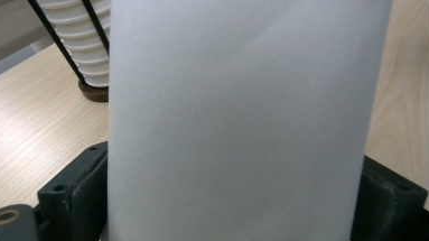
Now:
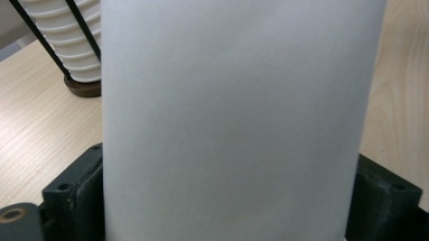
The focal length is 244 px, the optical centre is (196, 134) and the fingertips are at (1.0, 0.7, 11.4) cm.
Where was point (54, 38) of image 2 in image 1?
[72, 44]
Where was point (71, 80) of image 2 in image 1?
[85, 84]
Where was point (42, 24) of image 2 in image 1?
[61, 30]
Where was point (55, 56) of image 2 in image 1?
[71, 61]
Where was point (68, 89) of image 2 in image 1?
[82, 93]
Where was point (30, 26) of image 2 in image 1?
[50, 31]
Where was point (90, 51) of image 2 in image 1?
[106, 56]
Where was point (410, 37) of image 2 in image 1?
[424, 52]
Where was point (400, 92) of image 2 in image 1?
[414, 107]
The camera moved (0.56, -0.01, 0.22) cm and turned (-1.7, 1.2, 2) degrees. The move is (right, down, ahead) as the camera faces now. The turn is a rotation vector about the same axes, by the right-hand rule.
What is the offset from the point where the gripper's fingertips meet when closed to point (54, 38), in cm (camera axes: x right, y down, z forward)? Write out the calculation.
Same point in image 1: (72, 44)
Lens distortion: small
Corrected for the turn = (72, 44) rotated by (1.7, -1.2, -2) degrees = (61, 39)
Shift in x = 61 − 54 = 7 px, too small to triangulate
Depth ≈ 23.8 cm
Right of the camera ≈ -14.0 cm
Down from the camera ≈ -9.5 cm
Offset = (right, down, depth) − fingertips = (-14.0, -9.5, 23.8) − (1.0, 0.7, 11.4) = (-15.0, -10.2, 12.4) cm
Between the fingers? no
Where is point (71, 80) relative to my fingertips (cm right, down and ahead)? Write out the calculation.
Same point in image 1: (85, 84)
Lens distortion: small
Corrected for the turn = (85, 84) rotated by (1.7, -1.2, -2) degrees = (76, 80)
Shift in x = 76 − 71 = 5 px, too small to triangulate
Depth ≈ 28.4 cm
Right of the camera ≈ -14.7 cm
Down from the camera ≈ -6.4 cm
Offset = (right, down, depth) − fingertips = (-14.7, -6.4, 28.4) − (1.0, 0.7, 11.4) = (-15.7, -7.1, 17.0) cm
Between the fingers? no
